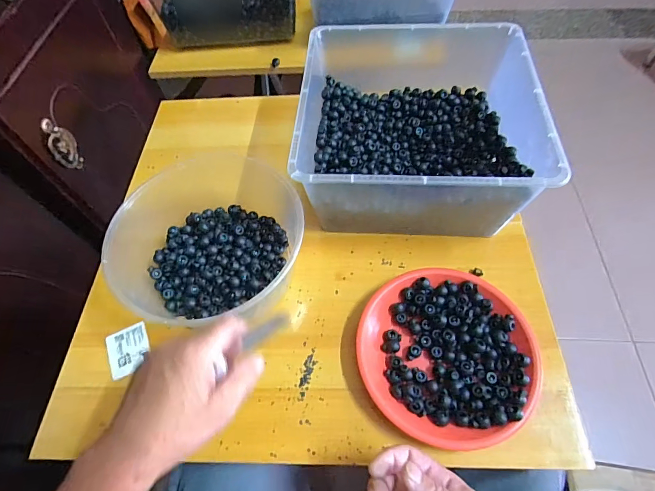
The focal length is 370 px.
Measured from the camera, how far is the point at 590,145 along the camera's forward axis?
1480 millimetres

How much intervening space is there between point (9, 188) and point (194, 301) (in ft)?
1.039

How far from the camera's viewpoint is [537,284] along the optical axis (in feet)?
1.528

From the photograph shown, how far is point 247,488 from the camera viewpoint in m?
0.425

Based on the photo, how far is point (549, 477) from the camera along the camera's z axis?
437 millimetres

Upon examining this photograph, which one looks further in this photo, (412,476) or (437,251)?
(437,251)

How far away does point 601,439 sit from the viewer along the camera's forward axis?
0.955 meters

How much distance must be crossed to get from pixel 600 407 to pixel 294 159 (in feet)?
3.381

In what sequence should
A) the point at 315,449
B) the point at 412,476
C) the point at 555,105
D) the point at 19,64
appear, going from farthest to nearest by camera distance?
the point at 555,105
the point at 19,64
the point at 315,449
the point at 412,476

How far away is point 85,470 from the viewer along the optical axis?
26.1cm

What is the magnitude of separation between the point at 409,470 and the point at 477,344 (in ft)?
0.559

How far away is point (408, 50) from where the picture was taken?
70.0 centimetres

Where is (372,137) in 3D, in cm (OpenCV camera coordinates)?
(6.8, -16.3, 56.0)

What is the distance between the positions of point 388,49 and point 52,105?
1.865 ft

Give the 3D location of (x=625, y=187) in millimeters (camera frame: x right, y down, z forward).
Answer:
(1153, -225, 1450)

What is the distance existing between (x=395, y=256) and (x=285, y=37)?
0.506m

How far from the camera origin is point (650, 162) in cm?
131.1

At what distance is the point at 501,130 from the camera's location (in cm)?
52.5

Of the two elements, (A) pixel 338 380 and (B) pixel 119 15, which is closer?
(A) pixel 338 380

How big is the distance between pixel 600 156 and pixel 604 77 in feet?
1.013

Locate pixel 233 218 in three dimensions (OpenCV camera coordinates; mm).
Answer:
(-134, -39, 529)

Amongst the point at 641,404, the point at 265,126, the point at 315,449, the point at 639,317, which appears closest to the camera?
the point at 315,449

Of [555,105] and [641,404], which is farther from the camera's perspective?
[555,105]
